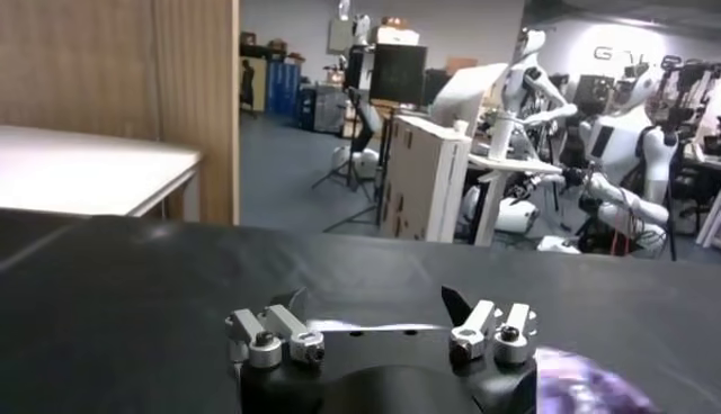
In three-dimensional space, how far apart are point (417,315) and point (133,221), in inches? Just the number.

18.2

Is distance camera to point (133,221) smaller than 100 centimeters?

Yep.

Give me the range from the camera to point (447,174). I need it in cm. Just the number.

134.4

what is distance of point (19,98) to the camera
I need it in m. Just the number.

1.194

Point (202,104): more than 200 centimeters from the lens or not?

Nope.

